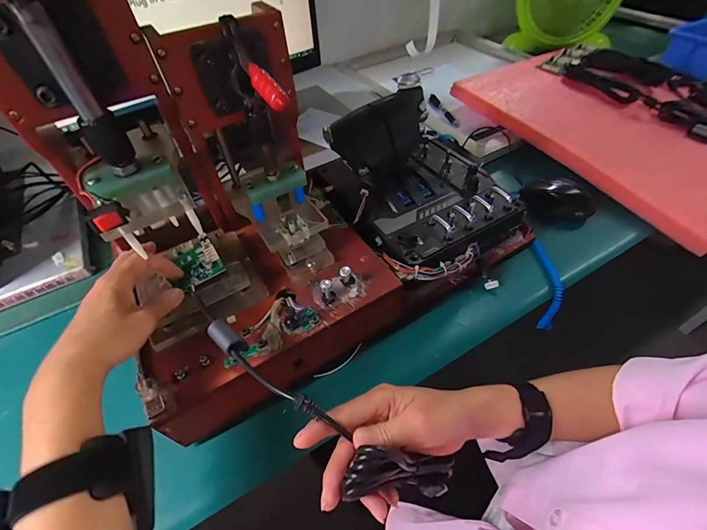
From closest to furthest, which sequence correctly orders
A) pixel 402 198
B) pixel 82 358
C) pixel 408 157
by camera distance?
pixel 82 358
pixel 402 198
pixel 408 157

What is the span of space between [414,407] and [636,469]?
0.149 m

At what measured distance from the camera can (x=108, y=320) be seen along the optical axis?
24.5 cm

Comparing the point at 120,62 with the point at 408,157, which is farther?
the point at 408,157

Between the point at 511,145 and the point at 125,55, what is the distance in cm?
55.7

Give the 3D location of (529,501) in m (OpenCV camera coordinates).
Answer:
(0.150, 0.201, 0.292)

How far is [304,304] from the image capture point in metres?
0.338

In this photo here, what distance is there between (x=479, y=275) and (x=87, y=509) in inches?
16.14

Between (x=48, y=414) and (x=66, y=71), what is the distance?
203 millimetres

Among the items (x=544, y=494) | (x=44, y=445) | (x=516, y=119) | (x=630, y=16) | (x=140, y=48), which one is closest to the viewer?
(x=44, y=445)

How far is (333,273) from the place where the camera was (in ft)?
1.176

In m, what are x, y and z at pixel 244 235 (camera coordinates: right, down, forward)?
(-0.128, -0.035, 0.404)

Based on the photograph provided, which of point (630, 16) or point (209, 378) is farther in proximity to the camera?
point (630, 16)

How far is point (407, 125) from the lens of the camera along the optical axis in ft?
1.565

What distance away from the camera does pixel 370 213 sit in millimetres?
429

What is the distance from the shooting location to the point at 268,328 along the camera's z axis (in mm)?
320

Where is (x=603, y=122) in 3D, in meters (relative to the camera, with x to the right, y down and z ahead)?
(0.471, -0.268, 0.647)

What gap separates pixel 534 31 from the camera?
0.896m

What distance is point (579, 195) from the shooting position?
0.499 m

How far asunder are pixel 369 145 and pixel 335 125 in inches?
1.93

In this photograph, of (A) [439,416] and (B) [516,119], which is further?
(B) [516,119]

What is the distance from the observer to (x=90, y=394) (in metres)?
0.218

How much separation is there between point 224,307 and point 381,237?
0.617 ft
